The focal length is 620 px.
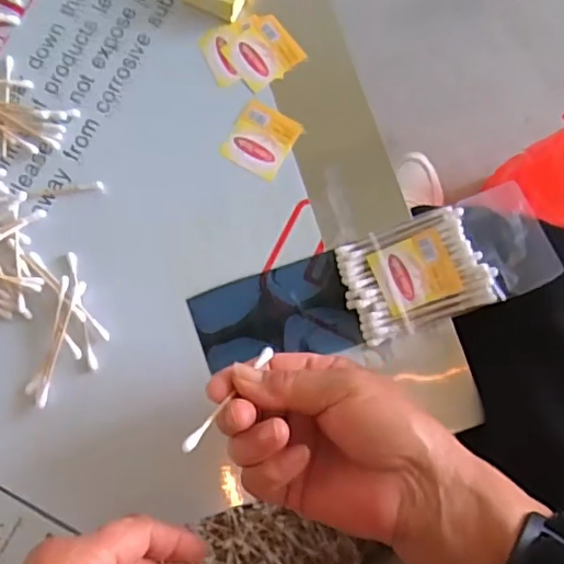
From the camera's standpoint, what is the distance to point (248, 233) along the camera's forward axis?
0.382m

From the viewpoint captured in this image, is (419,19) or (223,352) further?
(419,19)

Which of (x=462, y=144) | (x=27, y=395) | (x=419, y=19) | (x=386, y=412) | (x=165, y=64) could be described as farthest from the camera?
(x=419, y=19)

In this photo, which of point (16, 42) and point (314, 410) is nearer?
point (314, 410)

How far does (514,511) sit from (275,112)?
0.875 ft

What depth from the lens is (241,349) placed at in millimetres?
369

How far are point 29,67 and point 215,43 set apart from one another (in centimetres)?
12.3

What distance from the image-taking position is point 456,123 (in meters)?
0.877

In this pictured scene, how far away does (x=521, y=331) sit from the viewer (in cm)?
34.3

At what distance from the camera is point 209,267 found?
1.243ft

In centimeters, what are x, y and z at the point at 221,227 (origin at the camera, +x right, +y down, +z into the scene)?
(-3.7, -3.4, 38.4)

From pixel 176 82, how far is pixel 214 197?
0.271 ft

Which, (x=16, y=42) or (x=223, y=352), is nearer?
(x=223, y=352)

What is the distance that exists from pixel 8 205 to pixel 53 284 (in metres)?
0.058

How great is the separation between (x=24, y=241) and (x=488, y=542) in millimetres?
301

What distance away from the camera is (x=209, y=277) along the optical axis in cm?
37.8

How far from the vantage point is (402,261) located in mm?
363

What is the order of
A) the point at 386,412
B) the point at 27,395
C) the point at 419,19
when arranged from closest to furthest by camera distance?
the point at 386,412 < the point at 27,395 < the point at 419,19

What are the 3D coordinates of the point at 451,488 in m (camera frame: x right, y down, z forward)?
(0.074, 0.090, 0.270)

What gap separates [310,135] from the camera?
1.291ft

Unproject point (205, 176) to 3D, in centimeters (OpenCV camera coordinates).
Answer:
(-4.8, -6.6, 39.0)

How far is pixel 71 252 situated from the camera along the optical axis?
37.9 centimetres
